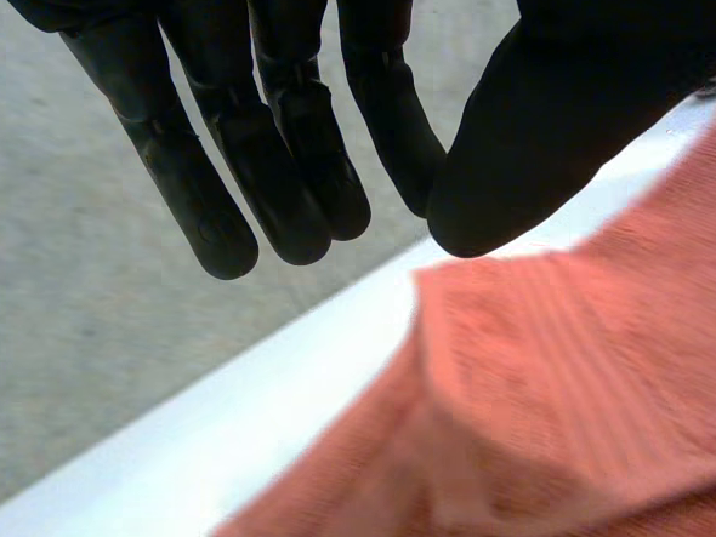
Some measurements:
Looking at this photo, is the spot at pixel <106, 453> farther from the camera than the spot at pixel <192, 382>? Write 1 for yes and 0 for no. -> 0
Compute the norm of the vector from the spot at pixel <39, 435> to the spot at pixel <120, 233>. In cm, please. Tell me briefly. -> 20.7 centimetres
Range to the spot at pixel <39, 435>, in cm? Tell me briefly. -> Maybe 44.8 centimetres.
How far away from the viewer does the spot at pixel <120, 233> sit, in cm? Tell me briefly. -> Its depth is about 48.2 centimetres.
